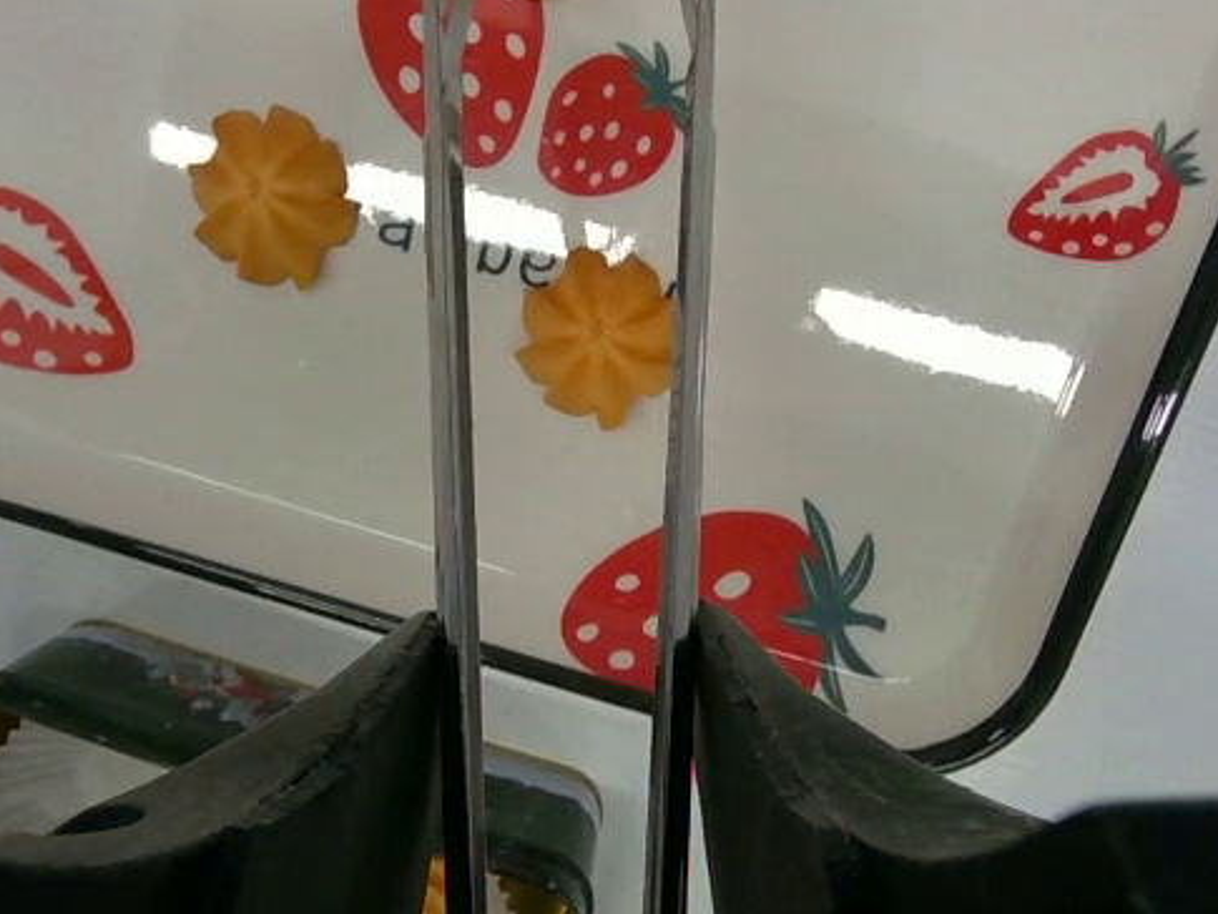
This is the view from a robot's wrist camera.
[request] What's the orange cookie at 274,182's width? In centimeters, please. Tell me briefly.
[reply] Maybe 3.7 cm.
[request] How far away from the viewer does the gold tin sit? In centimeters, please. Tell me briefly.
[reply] 27.6 cm or so.
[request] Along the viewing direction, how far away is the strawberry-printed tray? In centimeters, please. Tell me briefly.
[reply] 23.7 cm, roughly.
